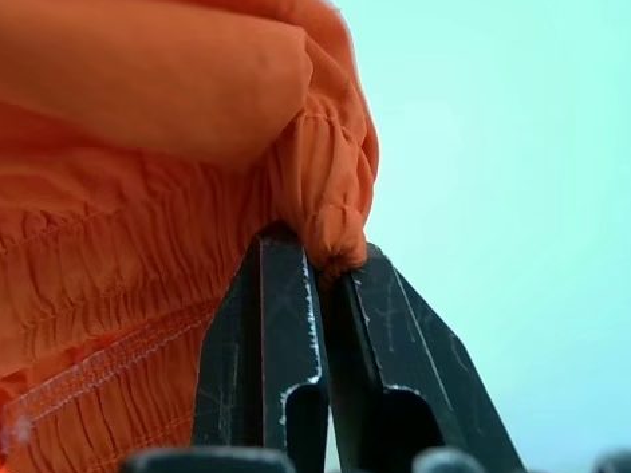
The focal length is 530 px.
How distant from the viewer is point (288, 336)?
2.55 inches

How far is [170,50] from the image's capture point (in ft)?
0.243

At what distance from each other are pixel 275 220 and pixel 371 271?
1.7 cm

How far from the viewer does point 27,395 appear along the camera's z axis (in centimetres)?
11.4

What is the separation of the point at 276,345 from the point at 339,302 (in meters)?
0.014

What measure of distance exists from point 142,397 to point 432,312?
0.075 metres

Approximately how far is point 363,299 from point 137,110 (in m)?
0.043

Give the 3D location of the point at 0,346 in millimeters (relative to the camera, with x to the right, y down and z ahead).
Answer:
(-64, 22, 103)

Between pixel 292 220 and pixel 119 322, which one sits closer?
pixel 292 220

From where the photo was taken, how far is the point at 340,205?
7.8cm

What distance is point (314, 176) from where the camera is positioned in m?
0.080

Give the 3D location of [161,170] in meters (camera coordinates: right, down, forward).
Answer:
(-0.031, -0.013, 0.102)

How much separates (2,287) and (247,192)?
2.12 inches

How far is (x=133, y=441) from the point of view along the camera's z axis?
0.120 meters

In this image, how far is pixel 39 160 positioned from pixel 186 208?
30mm

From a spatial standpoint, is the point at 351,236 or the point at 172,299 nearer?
the point at 351,236

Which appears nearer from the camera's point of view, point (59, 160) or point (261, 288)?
point (261, 288)

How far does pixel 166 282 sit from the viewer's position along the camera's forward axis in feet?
0.359

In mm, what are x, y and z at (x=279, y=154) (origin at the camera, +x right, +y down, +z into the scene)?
(-6, -13, 81)

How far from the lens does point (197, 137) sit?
0.082 m

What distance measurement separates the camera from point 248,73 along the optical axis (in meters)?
0.078
